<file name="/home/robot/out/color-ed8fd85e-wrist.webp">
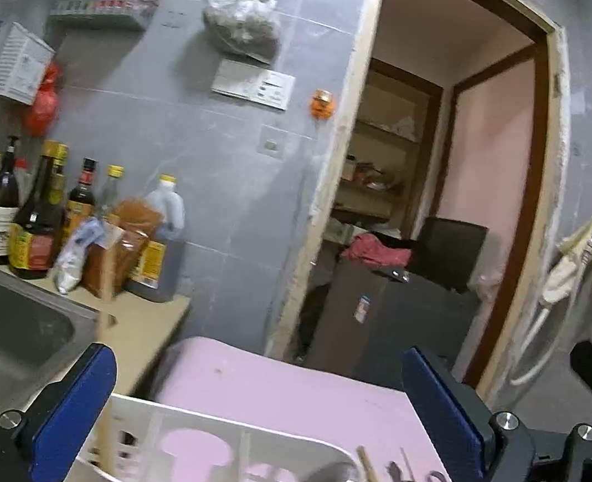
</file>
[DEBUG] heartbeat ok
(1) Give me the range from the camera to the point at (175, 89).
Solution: about 2 feet
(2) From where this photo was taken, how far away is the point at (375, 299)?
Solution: about 4 feet
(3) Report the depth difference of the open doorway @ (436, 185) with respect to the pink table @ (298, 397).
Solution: about 5 feet
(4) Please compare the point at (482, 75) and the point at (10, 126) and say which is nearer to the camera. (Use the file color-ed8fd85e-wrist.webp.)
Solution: the point at (10, 126)
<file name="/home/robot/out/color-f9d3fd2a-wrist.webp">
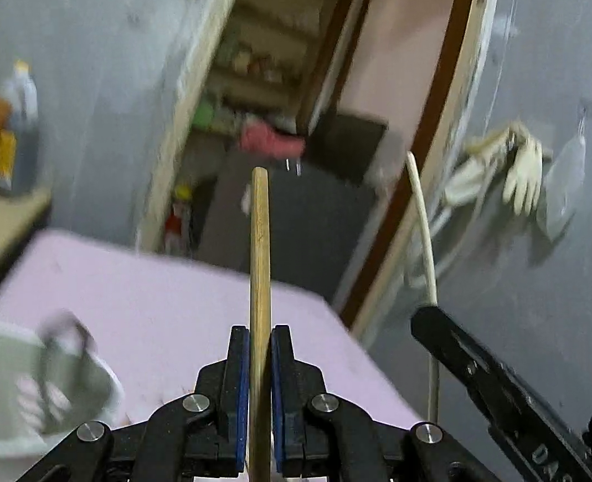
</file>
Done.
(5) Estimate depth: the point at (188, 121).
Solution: about 2 feet
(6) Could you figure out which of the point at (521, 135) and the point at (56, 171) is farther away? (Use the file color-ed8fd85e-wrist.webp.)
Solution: the point at (521, 135)
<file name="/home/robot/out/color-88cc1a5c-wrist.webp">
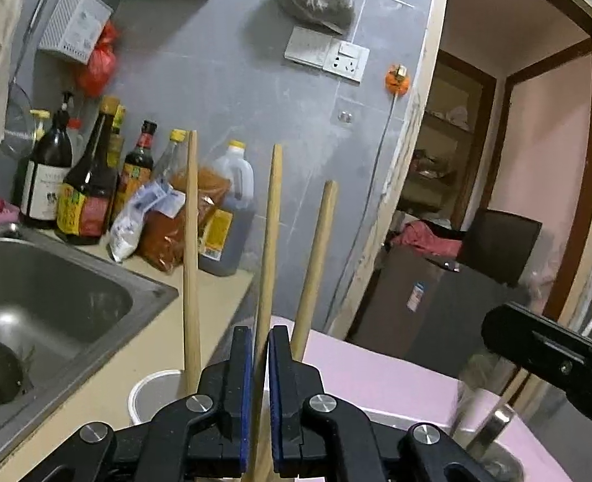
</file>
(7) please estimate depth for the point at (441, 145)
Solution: about 7 feet
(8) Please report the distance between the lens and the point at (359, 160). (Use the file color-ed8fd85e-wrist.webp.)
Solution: about 7 feet
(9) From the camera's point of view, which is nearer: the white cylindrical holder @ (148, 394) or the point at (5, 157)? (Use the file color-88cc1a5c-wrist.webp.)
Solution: the white cylindrical holder @ (148, 394)
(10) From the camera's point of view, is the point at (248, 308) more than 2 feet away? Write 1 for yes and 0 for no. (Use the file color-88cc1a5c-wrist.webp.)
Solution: 1
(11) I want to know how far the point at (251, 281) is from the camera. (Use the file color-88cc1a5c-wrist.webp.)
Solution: about 2 feet
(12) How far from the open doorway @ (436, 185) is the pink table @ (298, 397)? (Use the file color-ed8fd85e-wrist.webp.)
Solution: about 6 feet
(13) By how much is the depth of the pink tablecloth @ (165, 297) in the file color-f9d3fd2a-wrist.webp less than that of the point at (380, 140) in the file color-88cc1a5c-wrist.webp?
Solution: 1 foot
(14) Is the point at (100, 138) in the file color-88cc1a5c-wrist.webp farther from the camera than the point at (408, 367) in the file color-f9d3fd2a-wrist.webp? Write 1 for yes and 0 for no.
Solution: 0
